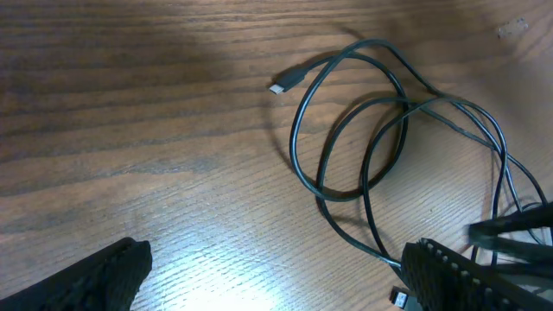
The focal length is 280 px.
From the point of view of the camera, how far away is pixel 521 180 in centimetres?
36.0

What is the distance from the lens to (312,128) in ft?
0.711

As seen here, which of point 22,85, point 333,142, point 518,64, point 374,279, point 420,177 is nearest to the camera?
point 22,85

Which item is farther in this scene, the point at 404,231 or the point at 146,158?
the point at 404,231

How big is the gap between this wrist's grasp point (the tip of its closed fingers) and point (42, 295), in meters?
0.061

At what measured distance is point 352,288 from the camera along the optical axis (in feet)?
0.762

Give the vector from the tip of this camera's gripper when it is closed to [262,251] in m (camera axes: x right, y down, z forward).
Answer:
(-0.011, 0.034, 0.101)

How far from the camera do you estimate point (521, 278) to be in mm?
153

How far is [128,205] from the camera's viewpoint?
0.524ft

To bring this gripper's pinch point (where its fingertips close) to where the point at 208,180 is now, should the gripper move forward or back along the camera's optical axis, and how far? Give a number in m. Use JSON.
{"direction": "forward", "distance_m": 0.085}

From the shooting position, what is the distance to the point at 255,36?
197mm

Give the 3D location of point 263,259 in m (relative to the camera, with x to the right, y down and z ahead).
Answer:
(-0.011, 0.073, 0.197)

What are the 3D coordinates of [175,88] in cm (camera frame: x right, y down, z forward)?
(-6.3, -4.1, 17.3)

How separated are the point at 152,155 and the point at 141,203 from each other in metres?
0.029

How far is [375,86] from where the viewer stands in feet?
0.811

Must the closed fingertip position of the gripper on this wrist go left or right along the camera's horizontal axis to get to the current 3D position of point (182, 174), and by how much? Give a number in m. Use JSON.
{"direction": "left", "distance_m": 0.058}

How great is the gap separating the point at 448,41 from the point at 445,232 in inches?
7.92

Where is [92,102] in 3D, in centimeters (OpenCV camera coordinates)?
(-10.3, -2.9, 15.3)

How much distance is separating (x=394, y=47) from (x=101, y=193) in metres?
0.257

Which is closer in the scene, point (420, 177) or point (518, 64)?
point (420, 177)

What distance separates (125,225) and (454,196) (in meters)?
0.307

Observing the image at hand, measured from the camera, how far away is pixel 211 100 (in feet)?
0.598

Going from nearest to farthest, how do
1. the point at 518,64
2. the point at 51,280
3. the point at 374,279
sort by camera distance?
the point at 51,280
the point at 374,279
the point at 518,64

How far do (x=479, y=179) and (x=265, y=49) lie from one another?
284 millimetres

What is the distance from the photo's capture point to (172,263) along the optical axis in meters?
0.170

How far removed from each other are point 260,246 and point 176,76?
125mm

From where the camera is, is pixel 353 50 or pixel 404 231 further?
pixel 404 231
